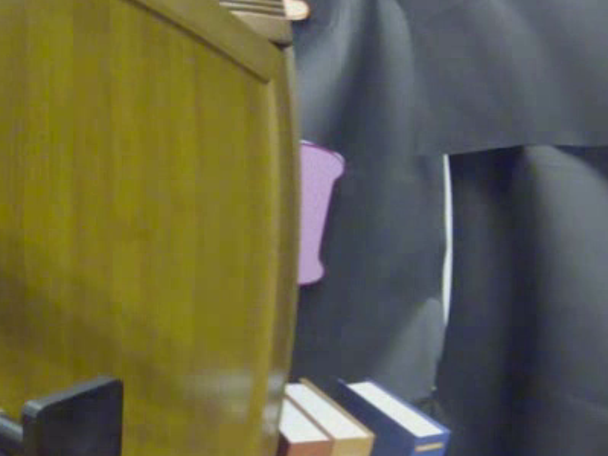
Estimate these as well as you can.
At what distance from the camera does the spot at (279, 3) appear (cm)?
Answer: The spot at (279, 3) sits about 35.5 cm away.
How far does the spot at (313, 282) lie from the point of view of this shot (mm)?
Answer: 1093 mm from the camera.
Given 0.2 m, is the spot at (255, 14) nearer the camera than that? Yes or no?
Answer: no
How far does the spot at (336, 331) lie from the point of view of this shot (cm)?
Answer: 111.9 cm, roughly.
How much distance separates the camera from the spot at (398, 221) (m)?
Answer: It's roughly 1.182 m from the lens.
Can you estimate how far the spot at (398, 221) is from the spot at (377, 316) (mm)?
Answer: approx 254 mm
